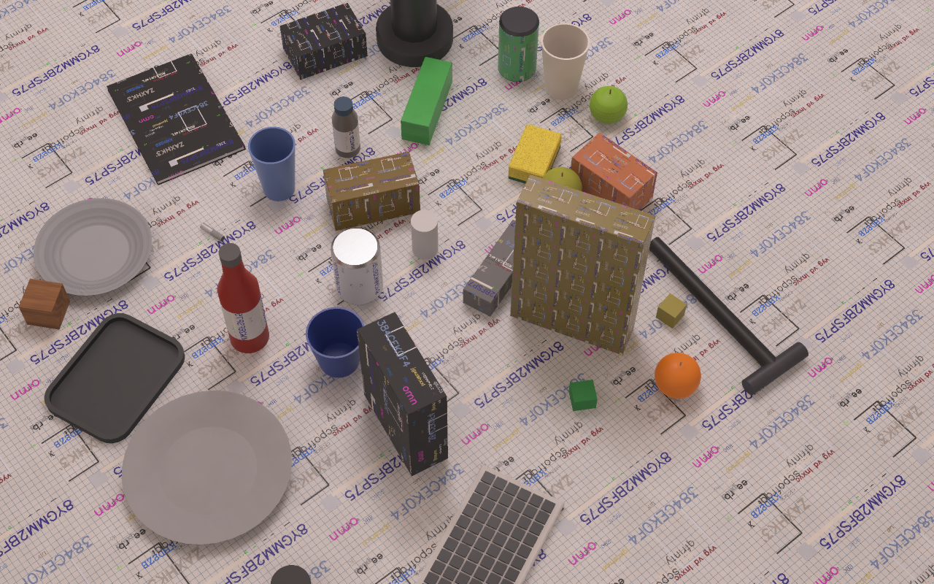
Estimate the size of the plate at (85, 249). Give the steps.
Physical span: about 18.2 cm
Endpoints: (39, 273), (145, 220)
Span in pixels = sqrt((145 - 39)^2 + (273 - 220)^2) = 119 px
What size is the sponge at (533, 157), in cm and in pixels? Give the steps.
Physical span: about 10.0 cm
Endpoints: (523, 183), (545, 129)
Span in pixels = sqrt((545 - 523)^2 + (183 - 129)^2) = 58 px
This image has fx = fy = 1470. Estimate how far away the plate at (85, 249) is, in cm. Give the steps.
Distance from the camera = focal length * physical span / span in pixels = 1470 * 18.2 / 119 = 224.8 cm
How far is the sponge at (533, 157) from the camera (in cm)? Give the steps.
Distance from the camera = focal length * physical span / span in pixels = 1470 * 10.0 / 58 = 253.4 cm
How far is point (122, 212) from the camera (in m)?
2.335
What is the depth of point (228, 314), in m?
2.131
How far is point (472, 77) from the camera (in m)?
2.509
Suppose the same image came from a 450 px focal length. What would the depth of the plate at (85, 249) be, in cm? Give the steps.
Distance from the camera = focal length * physical span / span in pixels = 450 * 18.2 / 119 = 68.8 cm
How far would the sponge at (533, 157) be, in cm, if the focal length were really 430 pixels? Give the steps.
Distance from the camera = focal length * physical span / span in pixels = 430 * 10.0 / 58 = 74.1 cm
